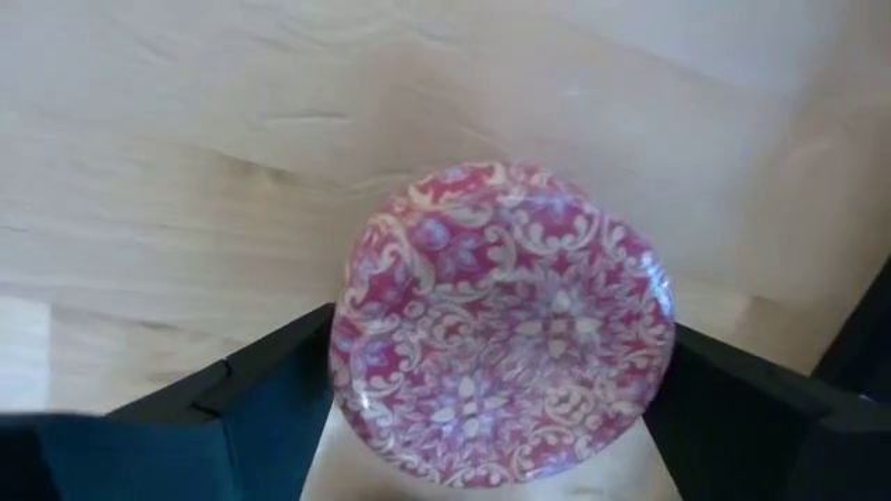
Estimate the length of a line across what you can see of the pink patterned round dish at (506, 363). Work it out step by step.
Physical size: about 6.1 cm
Edges: (353, 261), (645, 407)
Size in pixels = sqrt((645 - 353)^2 + (407 - 261)^2) = 326 px
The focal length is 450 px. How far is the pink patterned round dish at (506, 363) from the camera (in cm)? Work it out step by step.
Depth = focal length * physical size / size in pixels = 450 * 6.1 / 326 = 8.4 cm
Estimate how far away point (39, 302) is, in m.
0.108
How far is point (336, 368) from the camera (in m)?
0.079
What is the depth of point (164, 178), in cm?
10.0
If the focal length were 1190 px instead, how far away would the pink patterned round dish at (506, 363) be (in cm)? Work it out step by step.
Depth = focal length * physical size / size in pixels = 1190 * 6.1 / 326 = 22.3 cm
